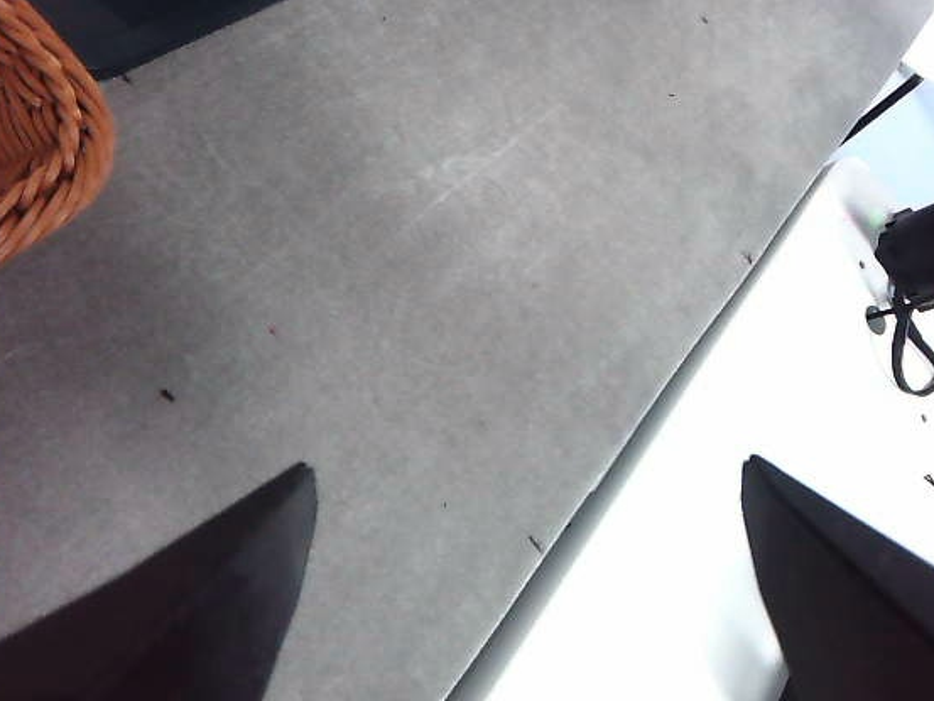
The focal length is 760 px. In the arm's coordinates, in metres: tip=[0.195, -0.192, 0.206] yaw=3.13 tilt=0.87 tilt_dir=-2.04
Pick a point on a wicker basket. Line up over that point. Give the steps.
Wicker basket: at (43, 114)
Going straight down, the gripper lands at: (291, 561)
Offset right in the picture ≈ -0.097 m
Offset up in the picture ≈ 0.114 m
Picture right, in the arm's axes = (cos(yaw), sin(yaw)) = (cos(3.13), sin(3.13)) = (-1.000, 0.012)
Picture up, in the arm's axes = (-sin(yaw), cos(yaw)) = (-0.012, -1.000)
Move = offset right × picture right + offset up × picture up = -0.097 × (-1.000, 0.012) + 0.114 × (-0.012, -1.000) = (0.096, -0.115) m
Goal = tip + move = (0.195, -0.192) + (0.096, -0.115) = (0.291, -0.307) m
Distance to move = √(0.096² + (-0.115)²) = 0.150 m
Lined up already (within 0.02 m)? 0.150 ≥ 0.02, so no
